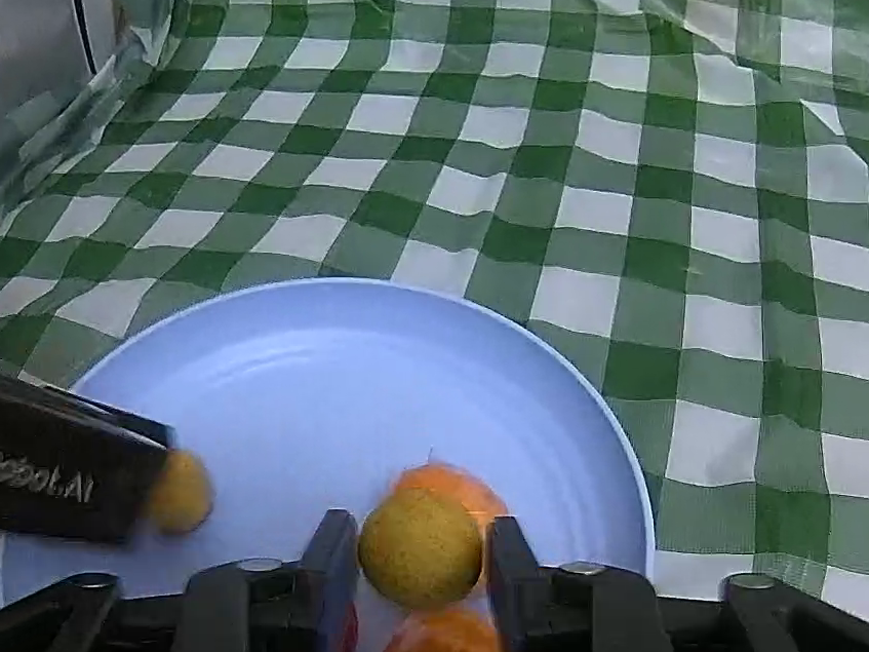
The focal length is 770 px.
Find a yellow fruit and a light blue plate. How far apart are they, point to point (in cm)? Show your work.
Yellow fruit: pixel (420, 542), depth ≈ 13.4 cm
Light blue plate: pixel (306, 393), depth ≈ 26.8 cm
Difference in the image plane ≈ 4.5 cm
Depth difference = 26.8 − 13.4 = 13.4 cm
Straight-line distance = √(difference in the image plane² + depth difference²) = √(4.5² + 13.4²) = 14.1 cm
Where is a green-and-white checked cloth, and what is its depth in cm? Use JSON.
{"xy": [745, 28], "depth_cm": 39.7}
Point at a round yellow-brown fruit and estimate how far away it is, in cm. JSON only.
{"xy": [181, 500], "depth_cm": 22.4}
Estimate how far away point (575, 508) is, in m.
0.228
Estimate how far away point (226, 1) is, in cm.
46.6
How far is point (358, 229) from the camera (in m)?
0.326
